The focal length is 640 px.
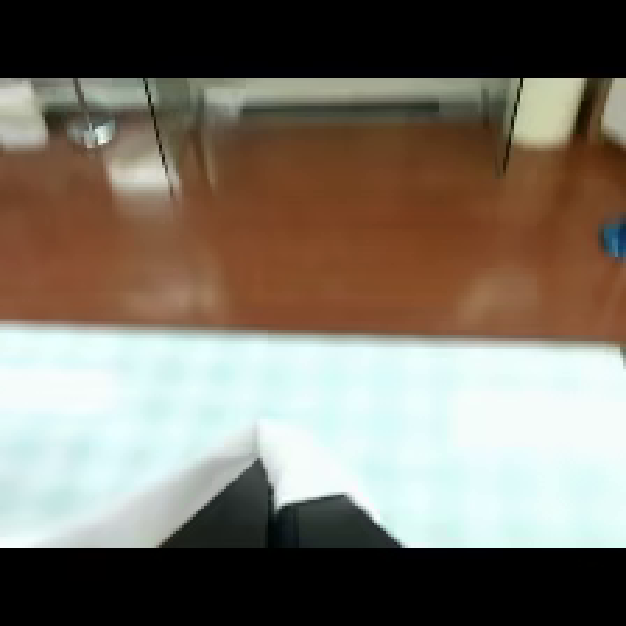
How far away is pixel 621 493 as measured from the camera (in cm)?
64.5

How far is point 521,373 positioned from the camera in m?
0.752

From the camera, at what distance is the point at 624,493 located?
0.644 meters
